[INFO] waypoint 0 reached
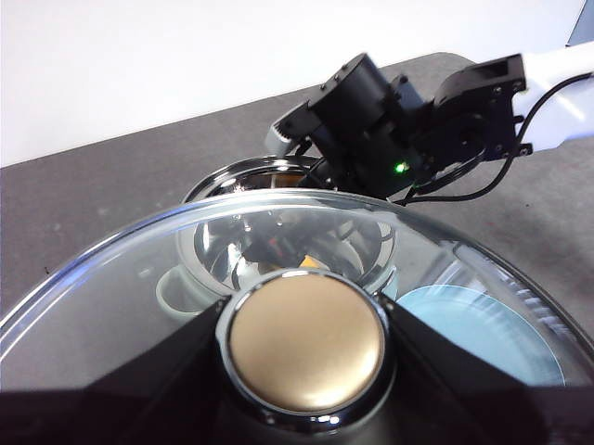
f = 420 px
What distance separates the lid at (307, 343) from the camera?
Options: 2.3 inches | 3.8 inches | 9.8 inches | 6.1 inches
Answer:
3.8 inches
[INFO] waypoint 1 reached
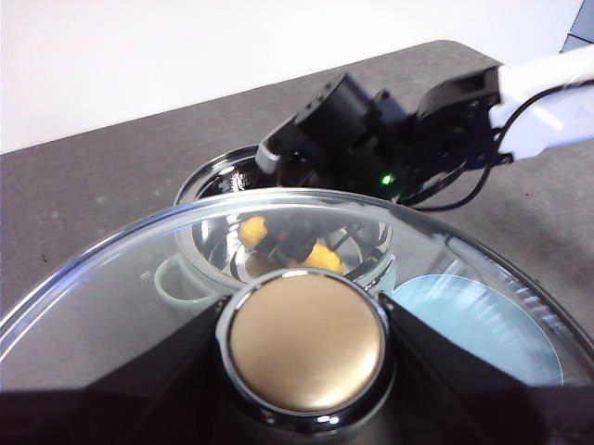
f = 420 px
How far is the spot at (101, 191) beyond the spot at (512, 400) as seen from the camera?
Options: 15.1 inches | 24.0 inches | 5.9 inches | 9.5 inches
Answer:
24.0 inches
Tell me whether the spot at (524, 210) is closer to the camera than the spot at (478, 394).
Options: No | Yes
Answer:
No
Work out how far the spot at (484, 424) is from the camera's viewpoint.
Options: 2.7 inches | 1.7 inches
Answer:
2.7 inches
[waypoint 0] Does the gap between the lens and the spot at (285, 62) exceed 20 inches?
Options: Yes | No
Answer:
Yes
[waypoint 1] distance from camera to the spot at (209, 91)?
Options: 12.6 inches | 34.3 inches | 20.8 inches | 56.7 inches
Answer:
34.3 inches
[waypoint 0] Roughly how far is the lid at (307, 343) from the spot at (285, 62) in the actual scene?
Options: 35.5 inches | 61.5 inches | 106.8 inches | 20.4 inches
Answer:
35.5 inches
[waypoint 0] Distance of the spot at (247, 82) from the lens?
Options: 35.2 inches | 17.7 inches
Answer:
35.2 inches
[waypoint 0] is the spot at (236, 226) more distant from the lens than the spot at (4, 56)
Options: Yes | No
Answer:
No
